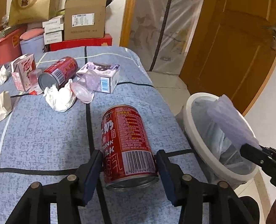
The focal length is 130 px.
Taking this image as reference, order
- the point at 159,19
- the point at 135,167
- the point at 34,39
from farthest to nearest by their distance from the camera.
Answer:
1. the point at 159,19
2. the point at 34,39
3. the point at 135,167

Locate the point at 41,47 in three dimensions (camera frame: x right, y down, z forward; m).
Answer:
(-0.582, -0.412, 0.563)

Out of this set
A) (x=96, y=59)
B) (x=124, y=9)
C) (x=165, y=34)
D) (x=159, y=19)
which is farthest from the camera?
(x=165, y=34)

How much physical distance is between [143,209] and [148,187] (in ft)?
0.087

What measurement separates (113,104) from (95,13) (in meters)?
0.684

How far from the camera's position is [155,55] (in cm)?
134.5

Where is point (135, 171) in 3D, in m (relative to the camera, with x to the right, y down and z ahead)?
(-0.002, 0.046, 0.094)

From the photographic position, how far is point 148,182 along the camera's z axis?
108 mm

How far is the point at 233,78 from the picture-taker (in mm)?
696

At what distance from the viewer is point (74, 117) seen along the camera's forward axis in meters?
0.181

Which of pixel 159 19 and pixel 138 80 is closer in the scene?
pixel 138 80

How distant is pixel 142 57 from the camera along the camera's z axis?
4.376 ft

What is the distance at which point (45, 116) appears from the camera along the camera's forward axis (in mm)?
170

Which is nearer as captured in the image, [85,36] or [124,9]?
[85,36]

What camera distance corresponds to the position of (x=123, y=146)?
109 mm

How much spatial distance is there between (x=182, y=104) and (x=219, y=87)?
39.8 centimetres

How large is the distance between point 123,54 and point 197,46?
3.771ft

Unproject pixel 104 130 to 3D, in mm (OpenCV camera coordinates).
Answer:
(-35, 18, 131)

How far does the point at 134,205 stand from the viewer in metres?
0.111

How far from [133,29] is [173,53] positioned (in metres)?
0.549

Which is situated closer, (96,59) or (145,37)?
(96,59)

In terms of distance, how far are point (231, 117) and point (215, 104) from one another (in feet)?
0.090

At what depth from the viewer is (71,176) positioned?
0.072 metres
